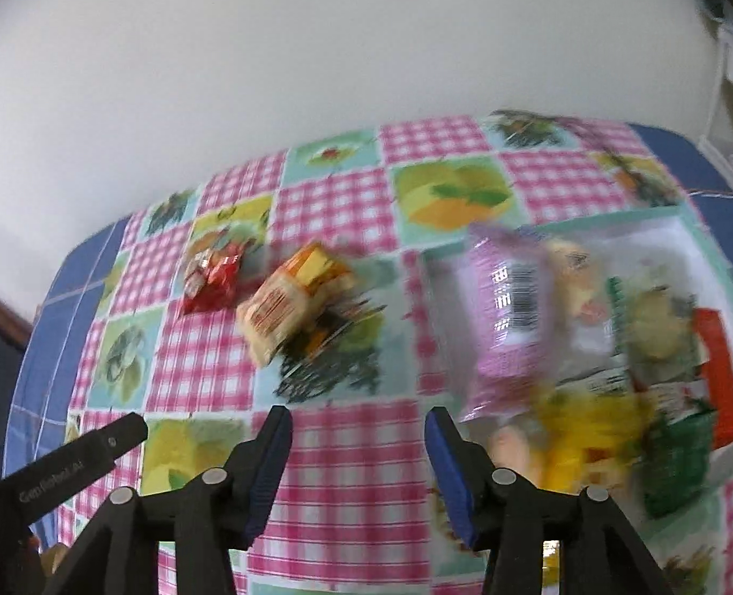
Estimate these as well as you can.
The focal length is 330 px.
| camera depth of pixel <486, 378> (centimeters) | 15.7 |
| camera depth of pixel <335, 521> (centimeters) | 17.4 |
| camera depth of pixel <187, 283> (centimeters) | 25.9 |
| camera depth of pixel <478, 164> (centimeters) | 31.9 |
| camera depth of pixel <207, 157> (centimeters) | 41.2 |
| camera depth of pixel <475, 423> (centimeters) | 19.0 |
| camera range to pixel <298, 570> (centimeters) | 15.7 |
| est. distance pixel <486, 378> to pixel <207, 157> (centimeters) | 46.1 |
